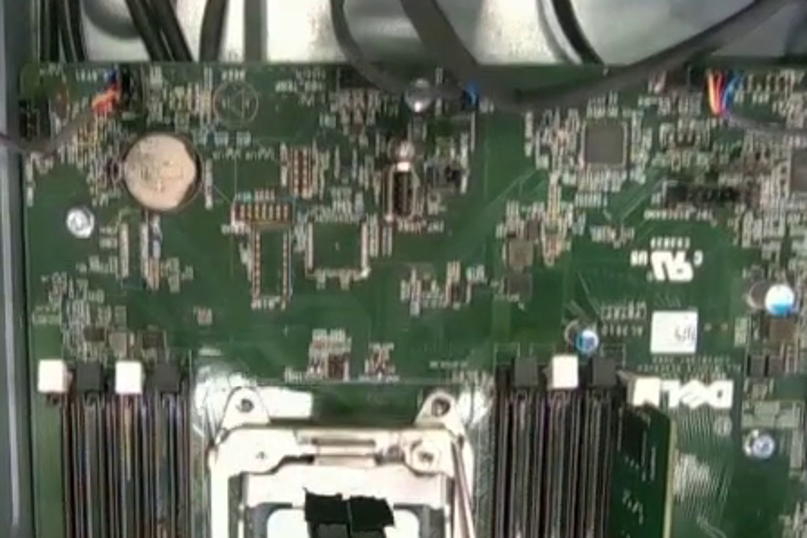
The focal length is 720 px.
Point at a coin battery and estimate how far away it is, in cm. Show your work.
Position in the image: (159, 170)
Endpoints: (133, 142), (191, 200)
Size in pixels = √((191 − 133)² + (200 − 142)²) = 82 px
Real size ≈ 2.2 cm
Depth = focal length × real size / size in pixels = 720 × 2.2 / 82 = 19.3 cm
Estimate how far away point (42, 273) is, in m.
0.205
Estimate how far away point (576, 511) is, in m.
0.207
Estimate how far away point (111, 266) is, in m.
0.204
